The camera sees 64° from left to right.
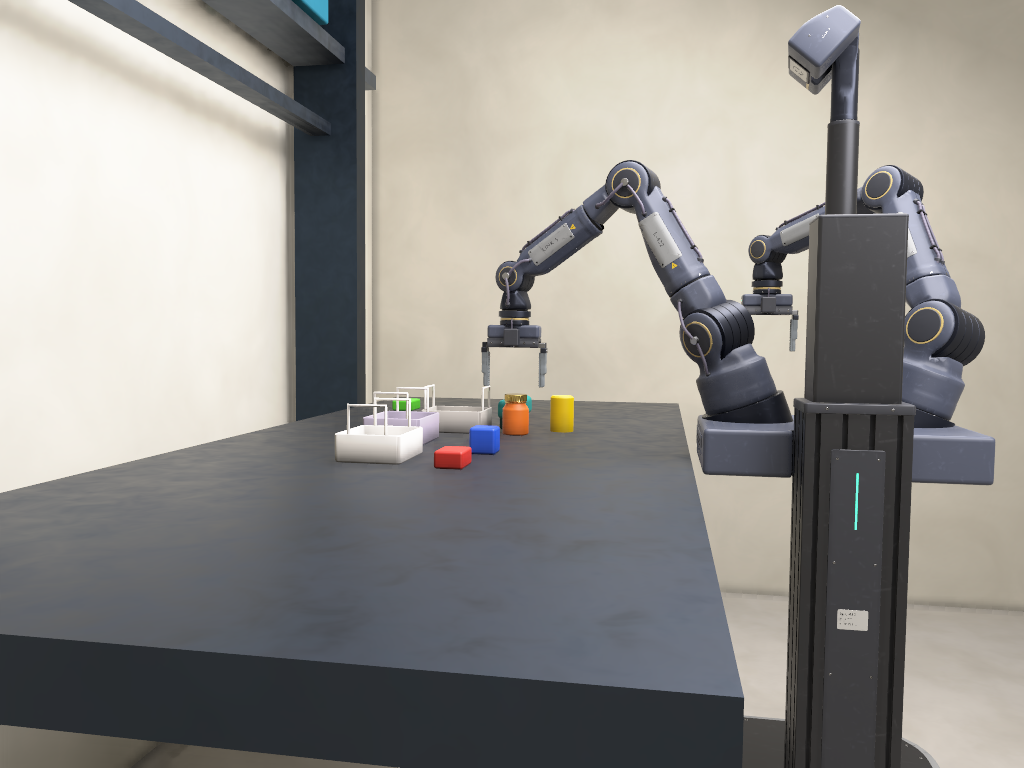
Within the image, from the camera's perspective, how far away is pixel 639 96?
3381 mm

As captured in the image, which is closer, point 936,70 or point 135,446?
point 135,446

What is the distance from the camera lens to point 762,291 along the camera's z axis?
1905mm

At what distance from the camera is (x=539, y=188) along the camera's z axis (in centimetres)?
347.7

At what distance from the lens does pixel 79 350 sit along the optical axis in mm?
1820

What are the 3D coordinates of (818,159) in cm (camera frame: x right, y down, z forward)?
(121.5, -89.0, 327.2)

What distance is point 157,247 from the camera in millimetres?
2093

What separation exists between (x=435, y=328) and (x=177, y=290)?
1517 mm

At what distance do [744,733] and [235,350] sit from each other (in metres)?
1.74

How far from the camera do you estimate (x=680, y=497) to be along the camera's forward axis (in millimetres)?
1151

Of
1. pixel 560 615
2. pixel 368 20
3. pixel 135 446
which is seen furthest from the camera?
pixel 368 20

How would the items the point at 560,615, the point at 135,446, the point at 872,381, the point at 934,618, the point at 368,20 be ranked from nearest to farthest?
the point at 560,615, the point at 872,381, the point at 135,446, the point at 934,618, the point at 368,20

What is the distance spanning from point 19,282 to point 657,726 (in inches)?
63.25

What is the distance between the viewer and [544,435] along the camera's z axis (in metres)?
1.82

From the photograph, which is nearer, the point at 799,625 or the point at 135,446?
the point at 799,625

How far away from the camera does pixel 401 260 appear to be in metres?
3.60

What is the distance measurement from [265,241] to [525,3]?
161.4 cm

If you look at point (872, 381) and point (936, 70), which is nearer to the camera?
point (872, 381)

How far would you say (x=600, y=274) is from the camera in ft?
11.33

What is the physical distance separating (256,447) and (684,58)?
255.6cm

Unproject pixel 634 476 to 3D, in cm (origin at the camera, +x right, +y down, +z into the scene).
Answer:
(19.5, 14.7, 131.5)

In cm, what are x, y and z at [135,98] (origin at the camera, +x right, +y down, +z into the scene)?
(-91.0, -69.0, 199.4)

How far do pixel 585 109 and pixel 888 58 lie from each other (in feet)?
3.88
